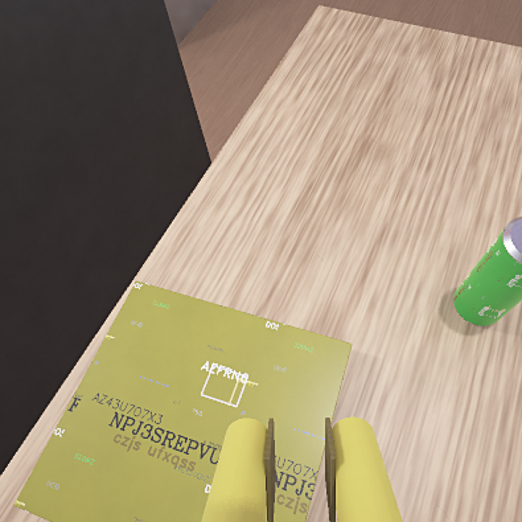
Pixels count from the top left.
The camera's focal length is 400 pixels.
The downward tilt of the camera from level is 60 degrees.
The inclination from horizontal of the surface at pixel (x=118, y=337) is 0 degrees.
